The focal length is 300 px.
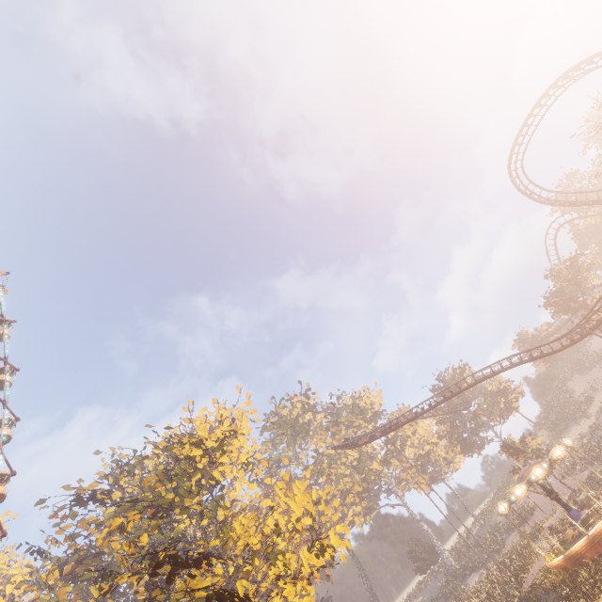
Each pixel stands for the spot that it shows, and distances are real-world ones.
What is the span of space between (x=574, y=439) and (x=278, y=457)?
48.7 meters

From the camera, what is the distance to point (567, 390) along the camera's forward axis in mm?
58500

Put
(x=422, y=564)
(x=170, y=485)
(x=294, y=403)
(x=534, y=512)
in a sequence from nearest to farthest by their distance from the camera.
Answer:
(x=170, y=485)
(x=534, y=512)
(x=422, y=564)
(x=294, y=403)

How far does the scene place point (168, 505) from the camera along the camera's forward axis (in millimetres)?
16297

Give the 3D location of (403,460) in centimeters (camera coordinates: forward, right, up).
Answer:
(6450, 2207, -3416)

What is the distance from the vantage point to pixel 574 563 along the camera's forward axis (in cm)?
1875

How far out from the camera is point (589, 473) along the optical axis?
33.2 m

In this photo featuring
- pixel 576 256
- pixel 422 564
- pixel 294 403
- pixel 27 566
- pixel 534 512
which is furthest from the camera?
pixel 294 403

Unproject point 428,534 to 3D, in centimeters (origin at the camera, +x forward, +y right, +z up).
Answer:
(5028, 2129, -3905)

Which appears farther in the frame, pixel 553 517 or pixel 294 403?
pixel 294 403

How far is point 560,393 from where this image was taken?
6147 cm

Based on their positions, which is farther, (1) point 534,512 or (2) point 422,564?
(2) point 422,564

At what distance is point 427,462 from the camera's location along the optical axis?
58562 millimetres

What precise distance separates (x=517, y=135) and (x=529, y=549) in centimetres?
4106

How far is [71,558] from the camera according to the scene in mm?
27109

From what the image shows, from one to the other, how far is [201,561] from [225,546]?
8.62 metres

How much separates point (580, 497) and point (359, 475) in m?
34.4

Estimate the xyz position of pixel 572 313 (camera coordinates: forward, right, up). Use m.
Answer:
(44.41, 40.04, -1.87)

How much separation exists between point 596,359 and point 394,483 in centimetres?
4424

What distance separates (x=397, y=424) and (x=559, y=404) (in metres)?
44.8

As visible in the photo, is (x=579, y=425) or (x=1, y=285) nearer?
(x=1, y=285)

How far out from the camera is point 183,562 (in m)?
11.8

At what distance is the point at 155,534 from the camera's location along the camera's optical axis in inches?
674
